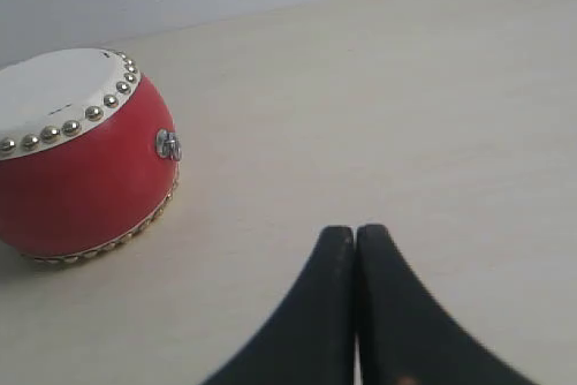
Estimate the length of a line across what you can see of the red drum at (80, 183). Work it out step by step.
True span ≈ 14.1 cm
Edge pixels: (80, 50), (80, 258)
Span in the image = 258 − 50 = 208 px
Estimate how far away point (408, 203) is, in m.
0.38
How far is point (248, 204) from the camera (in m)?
0.40
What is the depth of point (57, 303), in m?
0.35
